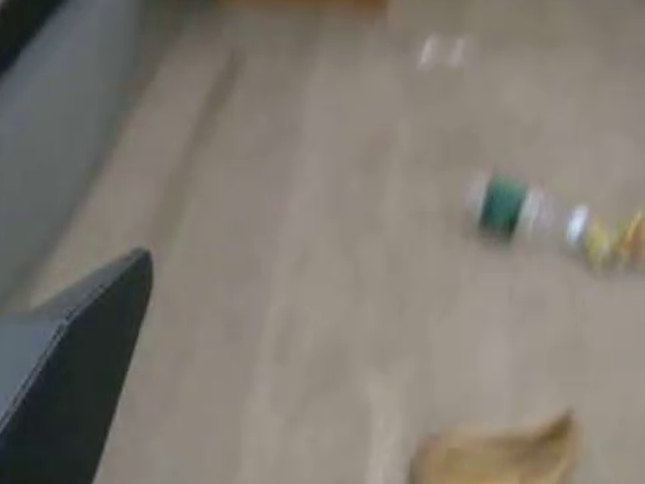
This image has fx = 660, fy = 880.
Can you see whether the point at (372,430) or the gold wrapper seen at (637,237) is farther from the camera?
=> the gold wrapper seen at (637,237)
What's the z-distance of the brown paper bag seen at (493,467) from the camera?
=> approximately 0.665 m
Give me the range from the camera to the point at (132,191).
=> approximately 1.042 m
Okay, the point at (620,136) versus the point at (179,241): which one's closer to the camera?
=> the point at (179,241)
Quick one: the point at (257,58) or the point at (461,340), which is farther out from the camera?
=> the point at (257,58)
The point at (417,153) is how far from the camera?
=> approximately 1.138 m
